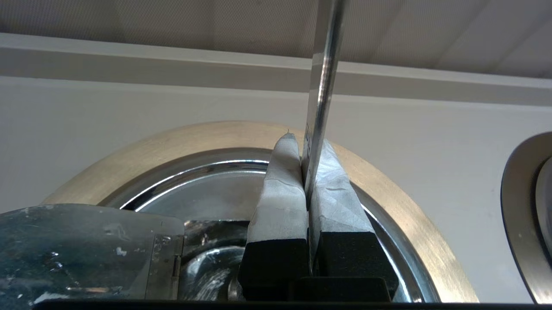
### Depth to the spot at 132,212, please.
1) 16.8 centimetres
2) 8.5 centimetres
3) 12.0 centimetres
1) 16.8 centimetres

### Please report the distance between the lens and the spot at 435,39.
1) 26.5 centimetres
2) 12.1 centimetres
1) 26.5 centimetres

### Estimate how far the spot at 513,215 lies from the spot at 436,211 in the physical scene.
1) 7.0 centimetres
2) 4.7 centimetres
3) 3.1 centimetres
1) 7.0 centimetres

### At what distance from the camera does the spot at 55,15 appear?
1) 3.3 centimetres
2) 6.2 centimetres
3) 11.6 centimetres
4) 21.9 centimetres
4) 21.9 centimetres

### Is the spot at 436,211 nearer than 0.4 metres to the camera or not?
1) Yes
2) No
1) Yes

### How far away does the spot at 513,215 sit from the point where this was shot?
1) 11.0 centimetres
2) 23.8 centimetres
2) 23.8 centimetres

